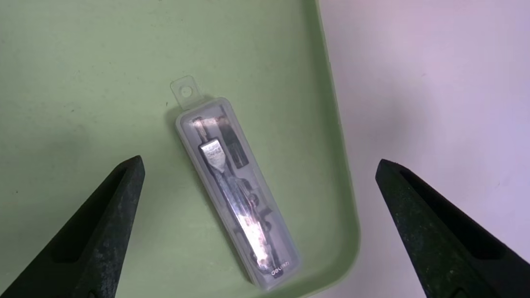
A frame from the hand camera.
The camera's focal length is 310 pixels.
Measure the width of the silver bar-shaped packet from the image. No need to be exact.
Answer: 4 cm.
wondering how long the silver bar-shaped packet is
No need to be exact.
Answer: 12 cm.
How far is the green tray from me, looking through this camera? No need to be exact.
Answer: 17 cm.
Depth to the silver bar-shaped packet, please. No need to be exact.
Answer: 19 cm.
